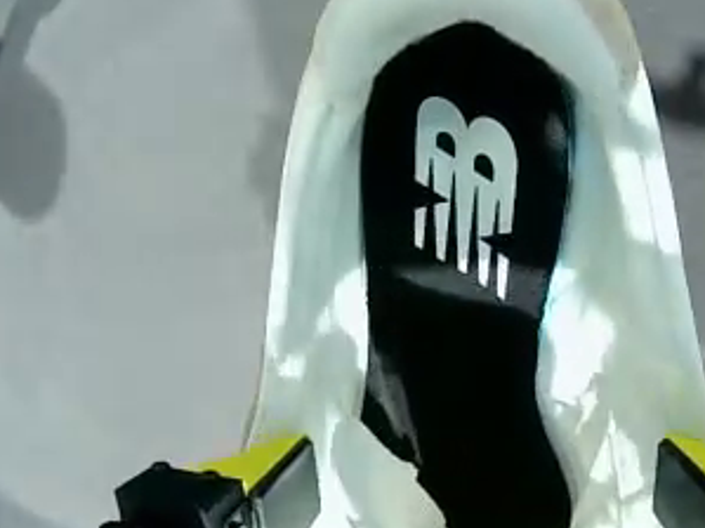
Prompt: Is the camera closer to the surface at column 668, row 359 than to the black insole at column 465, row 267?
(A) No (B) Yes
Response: (B) Yes

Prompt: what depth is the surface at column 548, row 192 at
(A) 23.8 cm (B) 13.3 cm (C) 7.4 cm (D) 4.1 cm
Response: (B) 13.3 cm

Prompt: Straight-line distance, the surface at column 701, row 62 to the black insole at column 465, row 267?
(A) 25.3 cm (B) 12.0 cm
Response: (B) 12.0 cm

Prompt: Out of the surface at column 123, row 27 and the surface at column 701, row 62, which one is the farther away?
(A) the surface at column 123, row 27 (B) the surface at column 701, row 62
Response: (A) the surface at column 123, row 27

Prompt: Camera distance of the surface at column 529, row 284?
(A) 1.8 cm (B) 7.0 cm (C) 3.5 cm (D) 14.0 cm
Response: (D) 14.0 cm

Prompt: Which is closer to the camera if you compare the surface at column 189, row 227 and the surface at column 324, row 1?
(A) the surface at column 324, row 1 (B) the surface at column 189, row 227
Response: (A) the surface at column 324, row 1

